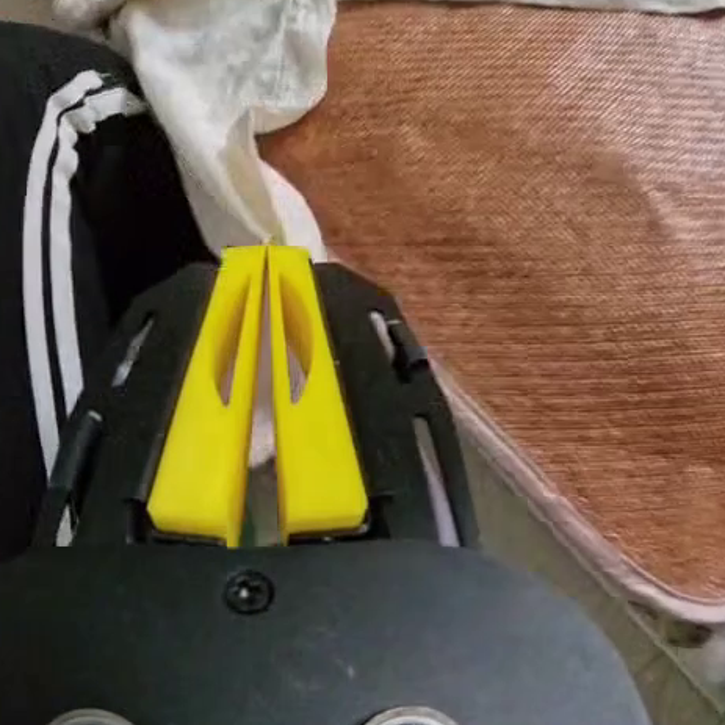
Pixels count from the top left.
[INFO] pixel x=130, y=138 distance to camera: 29.1 centimeters.
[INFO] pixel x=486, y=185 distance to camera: 25.4 centimeters.
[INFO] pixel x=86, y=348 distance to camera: 27.6 centimeters.
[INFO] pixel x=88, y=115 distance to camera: 23.5 centimeters.
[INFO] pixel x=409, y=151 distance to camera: 26.5 centimeters.
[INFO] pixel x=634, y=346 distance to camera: 23.8 centimeters.
